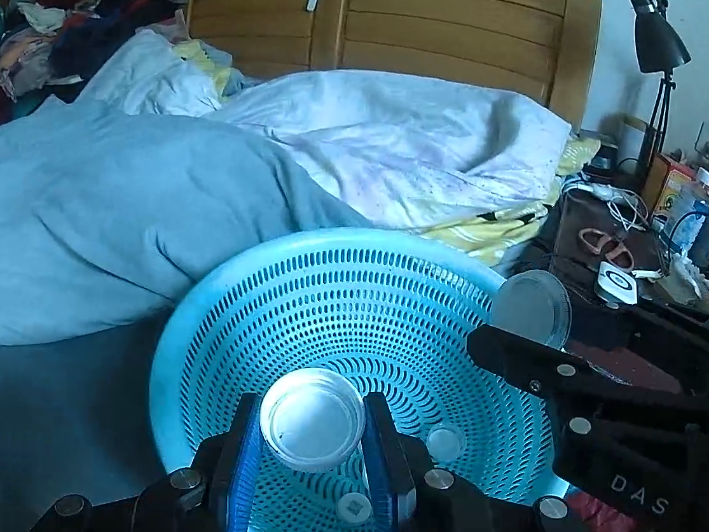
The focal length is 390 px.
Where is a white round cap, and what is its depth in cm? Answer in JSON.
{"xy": [312, 437], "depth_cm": 11.4}
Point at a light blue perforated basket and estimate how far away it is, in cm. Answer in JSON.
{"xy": [244, 322], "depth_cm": 39.3}
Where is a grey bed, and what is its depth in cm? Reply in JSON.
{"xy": [21, 418], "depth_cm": 36.4}
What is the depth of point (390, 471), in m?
0.08
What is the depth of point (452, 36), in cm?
77.9
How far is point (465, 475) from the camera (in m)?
0.33
